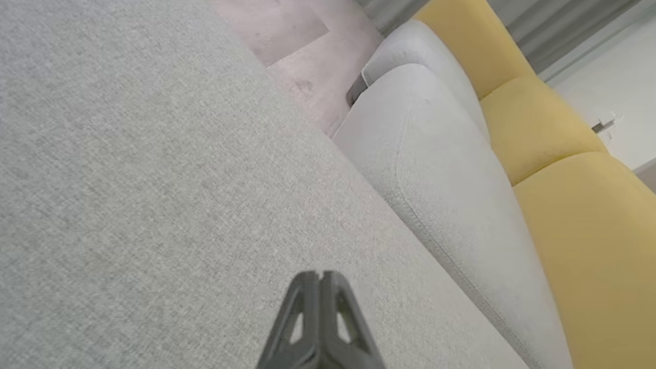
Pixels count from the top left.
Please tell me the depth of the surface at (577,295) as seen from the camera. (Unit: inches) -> Depth: 39.4in.
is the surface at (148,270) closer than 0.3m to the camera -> yes
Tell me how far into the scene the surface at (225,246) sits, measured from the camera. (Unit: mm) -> Its depth is about 199mm.
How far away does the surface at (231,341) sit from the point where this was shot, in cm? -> I'd estimate 16.8cm.
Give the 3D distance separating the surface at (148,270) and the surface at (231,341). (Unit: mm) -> Straight line: 42mm.
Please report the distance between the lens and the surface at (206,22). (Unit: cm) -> 35.6cm or so.
